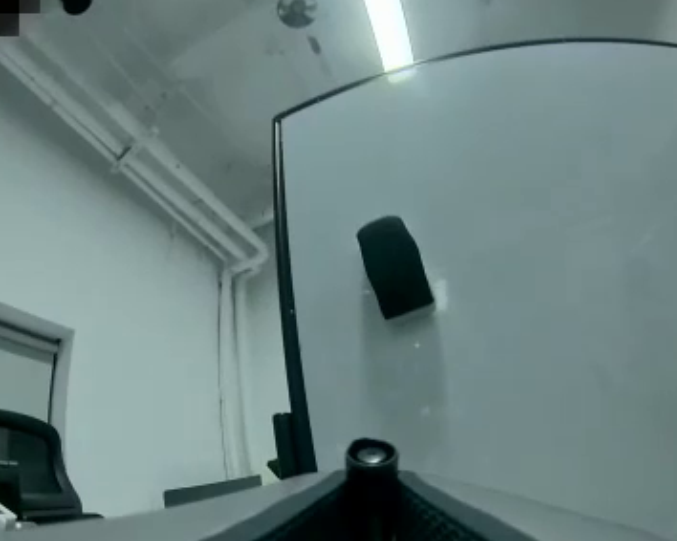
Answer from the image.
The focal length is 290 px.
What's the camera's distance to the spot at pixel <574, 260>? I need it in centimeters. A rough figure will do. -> It's 25 centimetres away.
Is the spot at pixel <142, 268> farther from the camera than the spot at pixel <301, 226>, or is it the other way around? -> The farther one is the spot at pixel <142, 268>.
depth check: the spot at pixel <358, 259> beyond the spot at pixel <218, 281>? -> no
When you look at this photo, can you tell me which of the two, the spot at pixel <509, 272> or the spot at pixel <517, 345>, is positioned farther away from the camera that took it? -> The spot at pixel <509, 272>.
